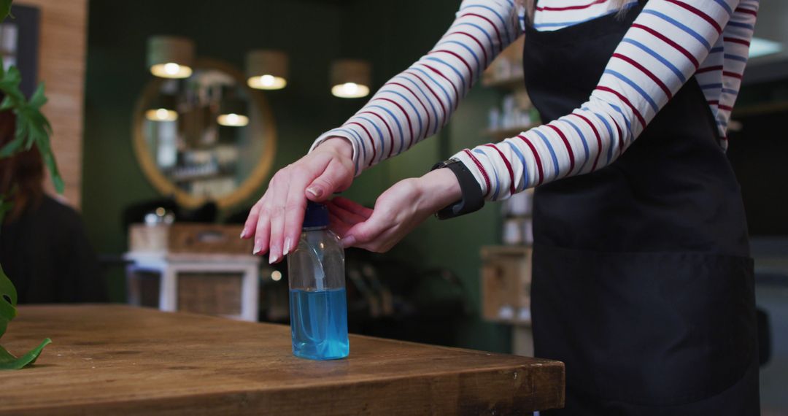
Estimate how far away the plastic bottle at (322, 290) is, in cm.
79.3
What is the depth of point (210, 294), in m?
3.738
